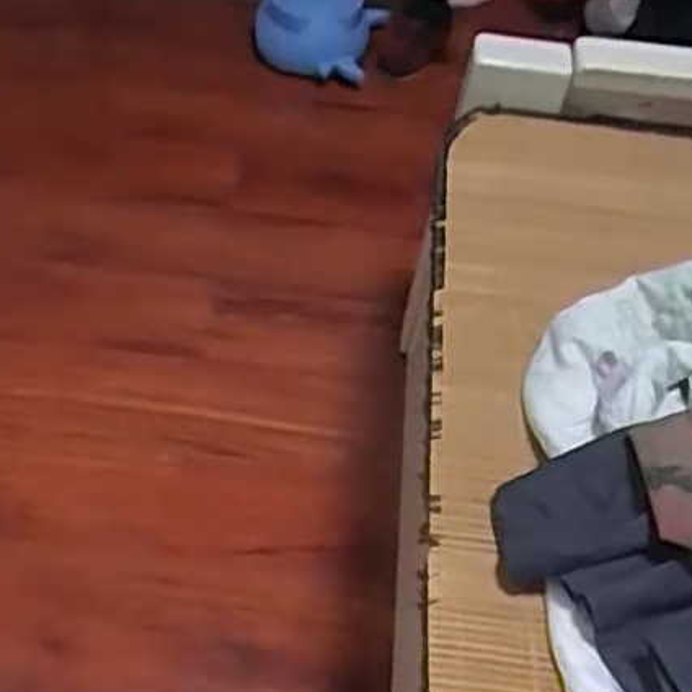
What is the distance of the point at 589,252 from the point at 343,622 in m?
0.47

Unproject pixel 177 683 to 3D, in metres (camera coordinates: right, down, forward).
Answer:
(-0.180, 0.359, 1.035)

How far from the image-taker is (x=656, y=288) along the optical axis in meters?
0.79

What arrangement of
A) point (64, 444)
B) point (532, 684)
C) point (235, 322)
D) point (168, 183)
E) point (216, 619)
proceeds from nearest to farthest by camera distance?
point (532, 684)
point (216, 619)
point (64, 444)
point (235, 322)
point (168, 183)

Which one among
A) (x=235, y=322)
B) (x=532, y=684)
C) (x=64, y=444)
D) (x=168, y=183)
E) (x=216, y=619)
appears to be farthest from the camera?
(x=168, y=183)

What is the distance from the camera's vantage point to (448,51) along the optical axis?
5.521 ft

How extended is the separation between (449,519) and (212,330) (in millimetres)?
688

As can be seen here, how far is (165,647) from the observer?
3.472ft

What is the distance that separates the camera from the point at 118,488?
46.01 inches

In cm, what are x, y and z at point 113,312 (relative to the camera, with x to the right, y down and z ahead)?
(-32.6, -4.7, 136.3)

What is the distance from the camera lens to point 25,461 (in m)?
1.18

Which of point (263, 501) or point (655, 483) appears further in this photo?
point (263, 501)

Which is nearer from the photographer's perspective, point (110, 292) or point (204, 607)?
point (204, 607)

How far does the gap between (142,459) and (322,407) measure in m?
0.23

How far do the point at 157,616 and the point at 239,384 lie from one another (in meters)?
0.32

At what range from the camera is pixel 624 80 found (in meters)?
1.00

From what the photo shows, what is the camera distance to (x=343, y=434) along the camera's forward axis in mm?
1226

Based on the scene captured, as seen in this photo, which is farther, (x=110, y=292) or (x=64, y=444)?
(x=110, y=292)

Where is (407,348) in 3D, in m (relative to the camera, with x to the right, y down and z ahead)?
(0.080, 0.003, 1.298)

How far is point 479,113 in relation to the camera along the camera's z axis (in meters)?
0.99

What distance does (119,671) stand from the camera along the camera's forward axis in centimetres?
104.0

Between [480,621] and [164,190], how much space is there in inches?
39.00

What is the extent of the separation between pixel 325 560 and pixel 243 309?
384 millimetres
